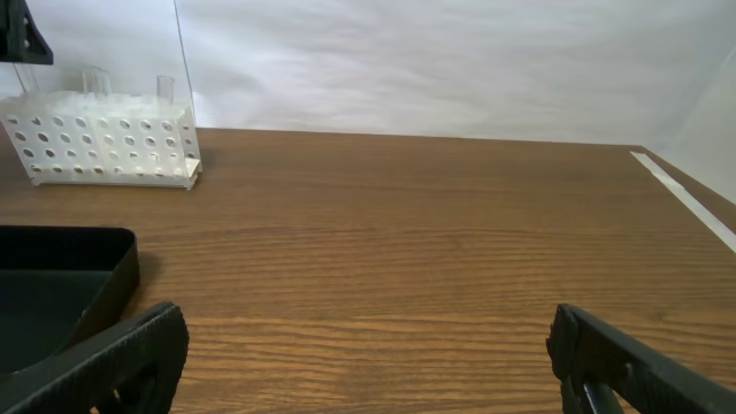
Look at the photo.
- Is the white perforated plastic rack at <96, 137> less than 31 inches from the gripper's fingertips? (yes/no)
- yes
